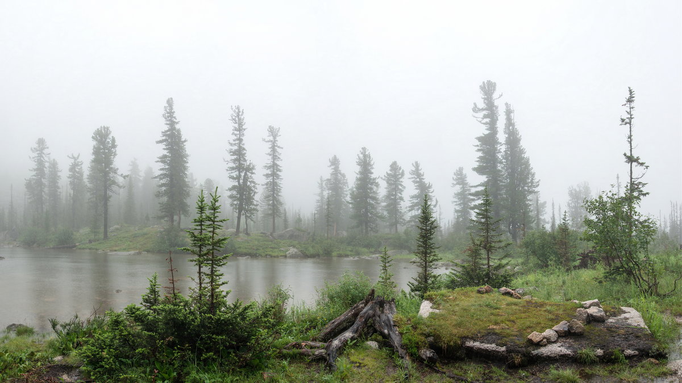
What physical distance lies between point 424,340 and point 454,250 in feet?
111

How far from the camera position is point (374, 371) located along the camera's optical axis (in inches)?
194

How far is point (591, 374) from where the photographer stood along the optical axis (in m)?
4.38

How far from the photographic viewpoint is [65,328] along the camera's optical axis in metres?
7.18

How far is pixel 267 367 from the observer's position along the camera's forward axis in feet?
16.1

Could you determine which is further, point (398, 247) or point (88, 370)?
point (398, 247)

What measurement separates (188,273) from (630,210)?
67.8 feet

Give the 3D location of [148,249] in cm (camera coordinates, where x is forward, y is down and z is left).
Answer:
(3681, 697, 2290)

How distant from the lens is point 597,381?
4.21 m

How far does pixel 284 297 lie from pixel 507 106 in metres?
42.7

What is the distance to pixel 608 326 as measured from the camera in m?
5.31

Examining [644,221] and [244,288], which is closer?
[644,221]

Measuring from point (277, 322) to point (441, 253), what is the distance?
35985mm

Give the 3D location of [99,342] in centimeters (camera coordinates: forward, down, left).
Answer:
(464, 227, 362)

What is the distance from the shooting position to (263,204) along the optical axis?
261 feet

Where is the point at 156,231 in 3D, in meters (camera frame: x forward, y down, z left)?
(44.19, 5.68, 26.43)

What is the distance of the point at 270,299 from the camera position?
404 inches

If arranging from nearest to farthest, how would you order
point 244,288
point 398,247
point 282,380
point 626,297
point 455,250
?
point 282,380
point 626,297
point 244,288
point 455,250
point 398,247

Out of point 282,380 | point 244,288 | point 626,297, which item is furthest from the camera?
point 244,288

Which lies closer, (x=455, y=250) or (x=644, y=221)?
(x=644, y=221)

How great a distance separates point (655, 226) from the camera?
8477 mm

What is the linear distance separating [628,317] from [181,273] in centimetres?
2074

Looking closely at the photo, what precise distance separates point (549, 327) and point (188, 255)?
33.8 metres
